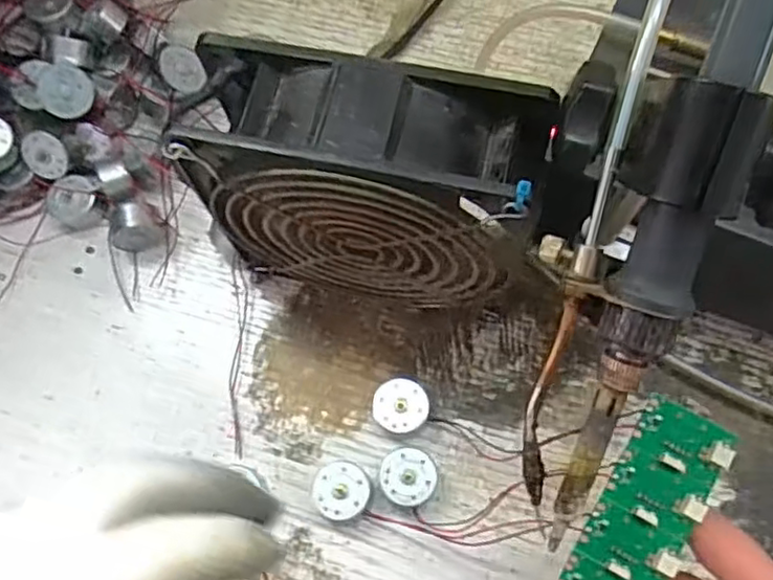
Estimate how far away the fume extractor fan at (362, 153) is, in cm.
26.6
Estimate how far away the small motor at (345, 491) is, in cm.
28.3
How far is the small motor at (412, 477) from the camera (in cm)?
28.4
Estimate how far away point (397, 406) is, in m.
0.29
